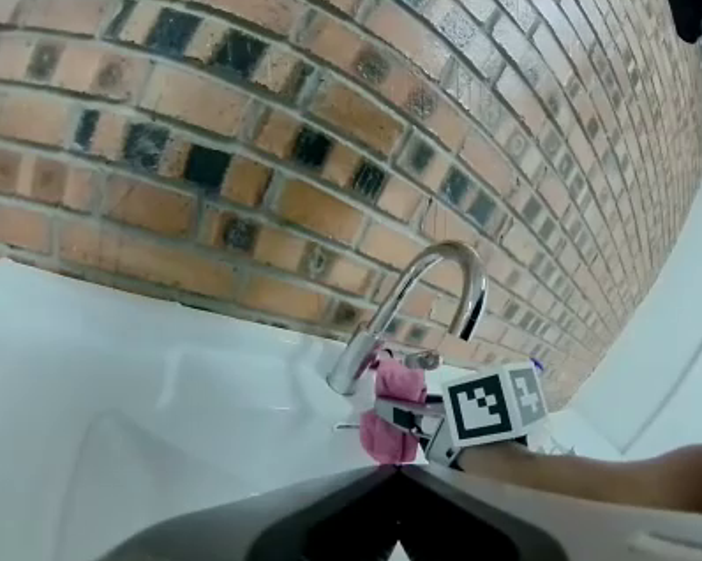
For the surface at (533, 217) versus the surface at (156, 380), closer to the camera is the surface at (156, 380).
From the surface at (392, 251) to the surface at (540, 263) it is 36 cm.
The distance from the surface at (533, 217) to the surface at (408, 397) is 41 cm.
The range from the camera to the surface at (408, 397) is 31 cm.
Measured from the camera, the farther of the surface at (540, 263) and the surface at (392, 251) is the surface at (540, 263).
Along the camera's viewing axis, the surface at (288, 311) is 38 cm out.
The camera is separated from the surface at (274, 143) by 29 cm.
distance from the surface at (288, 311) to the surface at (156, 380) is roughly 19 cm
